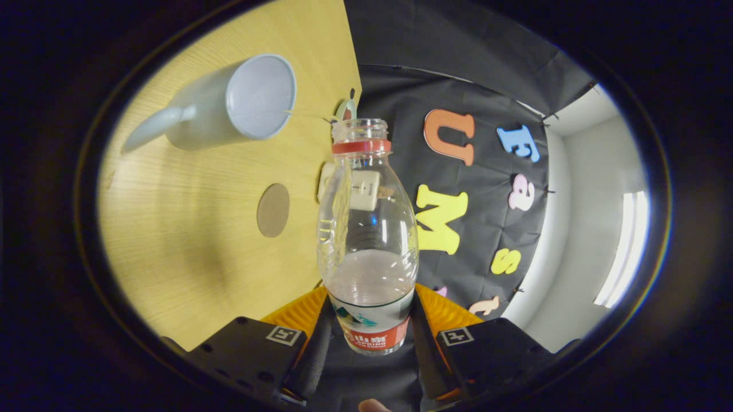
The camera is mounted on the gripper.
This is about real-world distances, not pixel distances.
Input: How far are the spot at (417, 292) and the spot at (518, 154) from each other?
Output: 128.2 cm
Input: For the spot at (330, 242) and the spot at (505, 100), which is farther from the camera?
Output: the spot at (505, 100)
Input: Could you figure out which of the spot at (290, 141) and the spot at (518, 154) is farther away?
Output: the spot at (518, 154)
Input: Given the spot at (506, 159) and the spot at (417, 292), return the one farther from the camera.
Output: the spot at (506, 159)
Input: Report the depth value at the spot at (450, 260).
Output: 87.1 cm
